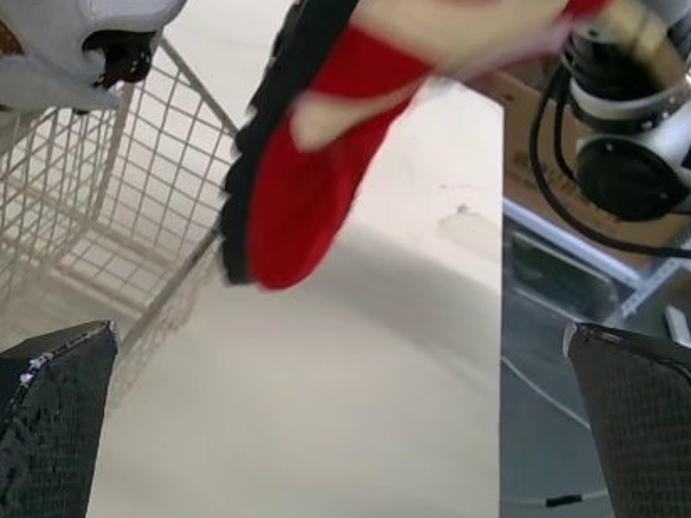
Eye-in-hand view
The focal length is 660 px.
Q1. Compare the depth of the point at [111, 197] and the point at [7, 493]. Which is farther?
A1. The point at [111, 197]

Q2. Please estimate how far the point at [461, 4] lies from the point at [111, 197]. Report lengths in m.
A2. About 0.295m

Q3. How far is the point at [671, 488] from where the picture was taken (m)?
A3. About 0.077m

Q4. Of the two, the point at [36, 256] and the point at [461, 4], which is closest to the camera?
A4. The point at [461, 4]

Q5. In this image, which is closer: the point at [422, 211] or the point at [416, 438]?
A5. The point at [416, 438]

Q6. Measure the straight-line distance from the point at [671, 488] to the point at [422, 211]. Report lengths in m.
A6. About 0.462m

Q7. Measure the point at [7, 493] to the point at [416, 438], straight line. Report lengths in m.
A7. About 0.317m

